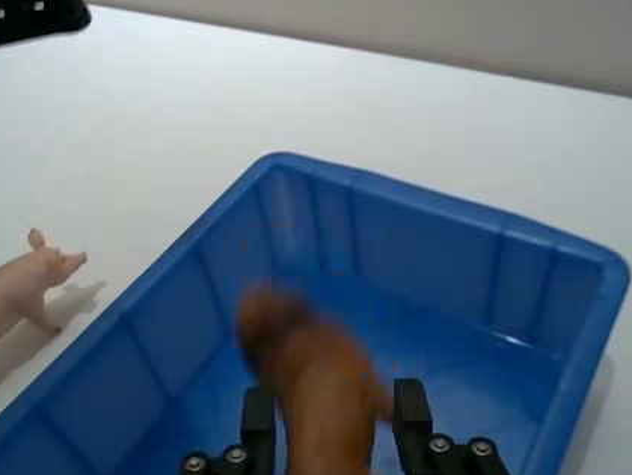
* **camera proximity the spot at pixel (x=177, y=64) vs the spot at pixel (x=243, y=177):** spot at pixel (x=243, y=177)
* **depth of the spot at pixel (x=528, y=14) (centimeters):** 44.7
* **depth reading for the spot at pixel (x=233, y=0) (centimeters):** 57.3
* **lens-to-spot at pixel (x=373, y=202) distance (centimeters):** 29.1
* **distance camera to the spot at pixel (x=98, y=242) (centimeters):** 39.7
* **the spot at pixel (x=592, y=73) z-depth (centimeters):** 45.1
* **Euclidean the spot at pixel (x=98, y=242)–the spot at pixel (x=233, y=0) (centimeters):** 29.8
